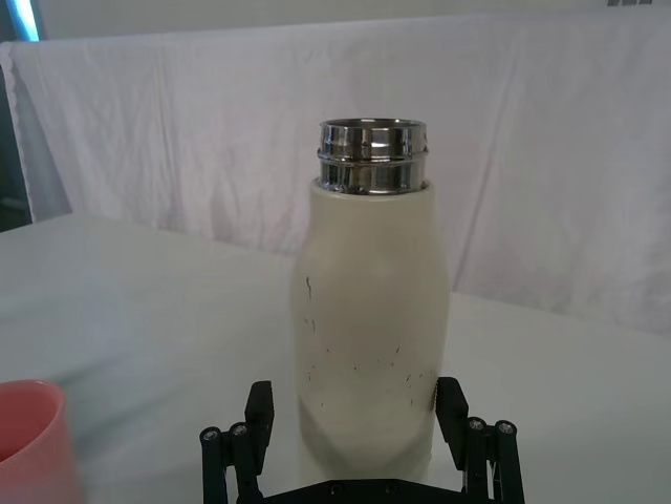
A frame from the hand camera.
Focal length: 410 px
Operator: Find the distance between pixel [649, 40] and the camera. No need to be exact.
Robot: It's roughly 0.39 m from the lens.
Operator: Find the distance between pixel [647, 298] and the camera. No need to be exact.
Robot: It's roughly 0.46 m from the lens.
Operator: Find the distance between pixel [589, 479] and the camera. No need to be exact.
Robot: It's roughly 0.27 m from the lens.
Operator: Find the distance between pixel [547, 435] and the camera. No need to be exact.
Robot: It's roughly 0.30 m from the lens.
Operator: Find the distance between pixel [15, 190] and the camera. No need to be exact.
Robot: It's roughly 1.05 m from the lens.
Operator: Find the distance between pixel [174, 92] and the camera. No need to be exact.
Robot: It's roughly 0.66 m from the lens.
